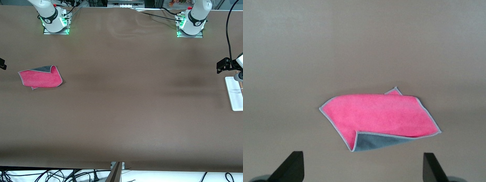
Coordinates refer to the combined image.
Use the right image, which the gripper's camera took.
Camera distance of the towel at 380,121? Roughly 55.9 cm.
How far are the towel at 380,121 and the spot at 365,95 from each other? Roughly 8.4 cm.
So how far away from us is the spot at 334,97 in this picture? Roughly 55.0 cm.
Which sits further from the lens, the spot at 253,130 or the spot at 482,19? The spot at 253,130.
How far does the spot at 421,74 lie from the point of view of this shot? Roughly 52.1 cm.
